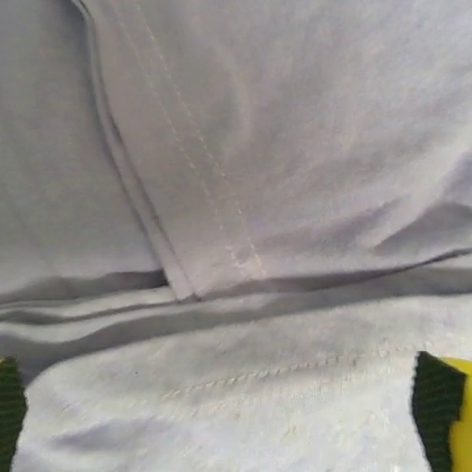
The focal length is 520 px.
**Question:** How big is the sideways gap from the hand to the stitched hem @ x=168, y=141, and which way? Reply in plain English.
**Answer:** Probably 1.3 cm left.

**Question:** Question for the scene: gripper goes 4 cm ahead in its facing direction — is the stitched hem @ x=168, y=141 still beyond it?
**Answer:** yes

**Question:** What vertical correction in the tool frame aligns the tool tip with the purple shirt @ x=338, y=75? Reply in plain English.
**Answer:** Just 3.4 cm up.

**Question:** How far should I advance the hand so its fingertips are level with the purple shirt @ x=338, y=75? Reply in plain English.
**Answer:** 9.8 cm ahead.

